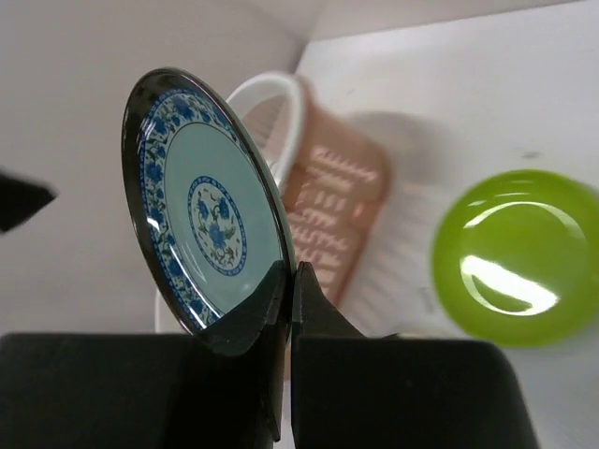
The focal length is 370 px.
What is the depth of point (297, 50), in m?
0.801
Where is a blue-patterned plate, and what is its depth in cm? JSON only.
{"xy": [209, 215], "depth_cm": 18.9}
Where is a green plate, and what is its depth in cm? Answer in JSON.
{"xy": [517, 245], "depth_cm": 31.3}
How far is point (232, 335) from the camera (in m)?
0.075
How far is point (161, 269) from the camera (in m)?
0.229
